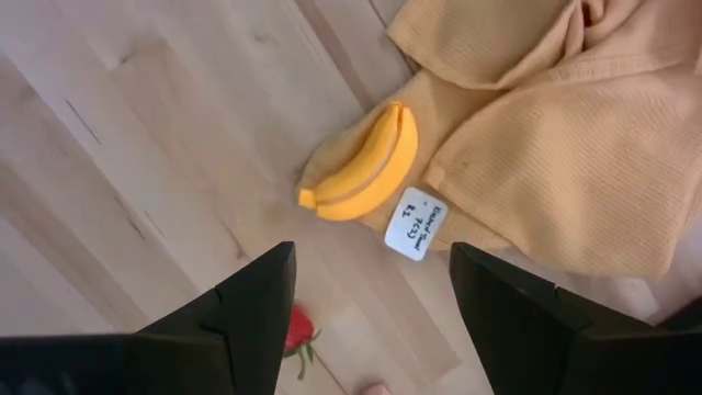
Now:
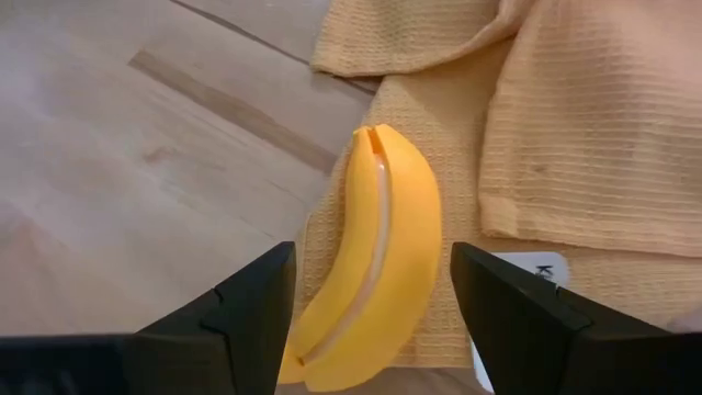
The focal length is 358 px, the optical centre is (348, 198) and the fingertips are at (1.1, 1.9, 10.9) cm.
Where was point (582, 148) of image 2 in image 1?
[488, 166]
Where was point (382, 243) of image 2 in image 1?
[379, 167]
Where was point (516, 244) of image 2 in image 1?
[433, 192]
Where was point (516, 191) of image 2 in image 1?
[448, 168]
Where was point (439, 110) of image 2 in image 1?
[440, 107]
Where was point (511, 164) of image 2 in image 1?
[455, 154]
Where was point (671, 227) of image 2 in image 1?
[496, 216]
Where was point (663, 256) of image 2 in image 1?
[485, 225]
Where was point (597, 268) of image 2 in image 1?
[458, 219]
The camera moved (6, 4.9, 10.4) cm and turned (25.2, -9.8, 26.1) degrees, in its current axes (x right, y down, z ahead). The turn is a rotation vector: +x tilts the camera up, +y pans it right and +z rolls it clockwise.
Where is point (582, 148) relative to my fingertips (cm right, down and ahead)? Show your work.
Same point in image 1: (488, 166)
Lens distortion: small
Corrected for the turn = (488, 166) rotated by (-25.2, 9.8, -26.1) degrees = (572, 245)
Disparity in y = 245 - 148 = 97 px
Pixels from centre = 245 - 198 = 47 px
Depth = (focal length × move down - pixels from centre × move ahead) / disparity = (358 × 4.9 - 47 × 10.4) / 97 = (1754.2 - 488.8) / 97 = 1265.4 / 97 = 13.0 cm
Right of the camera = (x - centre x) × depth / focal length = (582 - 348) × 13.0 / 358 = 8.5 cm
Down from the camera = (y - centre y) × depth / focal length = (148 - 198) × 13.0 / 358 = -1.8 cm
Offset = (right, down, depth) - fingertips = (8.5, -1.8, 13.0) - (1.1, 1.9, 10.9) = (7.4, -3.7, 2.1) cm
Would closing now pinch that exact spot? no
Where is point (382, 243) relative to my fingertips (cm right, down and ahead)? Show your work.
Same point in image 1: (379, 167)
Lens distortion: small
Corrected for the turn = (379, 167) rotated by (-25.2, 9.8, -26.1) degrees = (464, 299)
Disparity in x = 464 - 382 = 82 px
Pixels from centre = 464 - 348 = 116 px
Depth = (focal length × move right - pixels from centre × move ahead) / disparity = (358 × 6 - 116 × 10.4) / 82 = (2148 - 1206.4) / 82 = 941.6 / 82 = 11.5 cm
Right of the camera = (x - centre x) × depth / focal length = (382 - 348) × 11.5 / 358 = 1.1 cm
Down from the camera = (y - centre y) × depth / focal length = (243 - 198) × 11.5 / 358 = 1.4 cm
Offset = (right, down, depth) - fingertips = (1.1, 1.4, 11.5) - (1.1, 1.9, 10.9) = (0.0, -0.5, 0.6) cm
Would closing now pinch that exact spot? maybe
